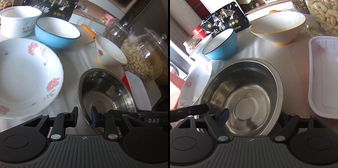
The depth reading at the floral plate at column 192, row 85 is 13 inches.
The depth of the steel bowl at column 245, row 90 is 7 inches.
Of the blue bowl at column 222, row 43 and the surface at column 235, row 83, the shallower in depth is the surface at column 235, row 83.
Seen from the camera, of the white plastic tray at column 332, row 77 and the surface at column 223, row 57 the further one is the surface at column 223, row 57.
